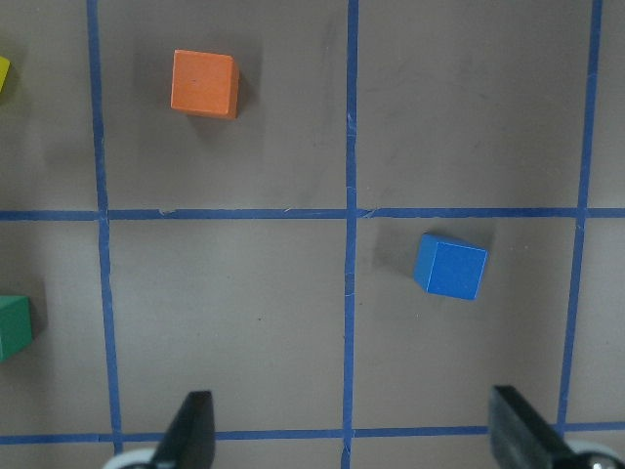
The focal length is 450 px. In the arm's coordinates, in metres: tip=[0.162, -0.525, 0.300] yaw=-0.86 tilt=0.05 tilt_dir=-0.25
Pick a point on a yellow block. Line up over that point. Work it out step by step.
Yellow block: pixel (5, 63)
Spot straight below the gripper: (316, 266)
Offset right in the image ~ -0.281 m
Offset up in the image ~ 0.199 m
Image right, in the arm's axes = (cos(yaw), sin(yaw)) = (cos(-0.86), sin(-0.86)) = (0.652, -0.758)
Image up, in the arm's axes = (-sin(yaw), cos(yaw)) = (0.758, 0.652)
Move = offset right * image right + offset up * image up = -0.281 * (0.652, -0.758) + 0.199 * (0.758, 0.652) = (-0.032, 0.343) m
Target = tip + move = (0.162, -0.525) + (-0.032, 0.343) = (0.130, -0.182) m
Length of the move = sqrt((-0.032)**2 + 0.343**2) = 0.344 m
Already lined up (within 0.02 m)? 0.344 >= 0.02, so no
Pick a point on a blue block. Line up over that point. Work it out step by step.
Blue block: pixel (450, 264)
Spot straight below the gripper: (316, 266)
Offset right in the image ~ 0.123 m
Offset up in the image ~ 0.006 m
Image right, in the arm's axes = (cos(yaw), sin(yaw)) = (cos(-0.86), sin(-0.86)) = (0.652, -0.758)
Image up, in the arm's axes = (-sin(yaw), cos(yaw)) = (0.758, 0.652)
Move = offset right * image right + offset up * image up = 0.123 * (0.652, -0.758) + 0.006 * (0.758, 0.652) = (0.085, -0.089) m
Target = tip + move = (0.162, -0.525) + (0.085, -0.089) = (0.247, -0.614) m
Length of the move = sqrt(0.085**2 + (-0.089)**2) = 0.123 m
Already lined up (within 0.02 m)? 0.123 >= 0.02, so no
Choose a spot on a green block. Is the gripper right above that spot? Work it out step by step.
Green block: pixel (16, 332)
Spot straight below the gripper: (316, 266)
Offset right in the image ~ -0.290 m
Offset up in the image ~ -0.054 m
Image right, in the arm's axes = (cos(yaw), sin(yaw)) = (cos(-0.86), sin(-0.86)) = (0.652, -0.758)
Image up, in the arm's axes = (-sin(yaw), cos(yaw)) = (0.758, 0.652)
Move = offset right * image right + offset up * image up = -0.290 * (0.652, -0.758) + (-0.054) * (0.758, 0.652) = (-0.230, 0.185) m
Target = tip + move = (0.162, -0.525) + (-0.230, 0.185) = (-0.068, -0.340) m
Length of the move = sqrt((-0.230)**2 + 0.185**2) = 0.295 m
Lined up (within 0.02 m)? 0.295 >= 0.02, so no
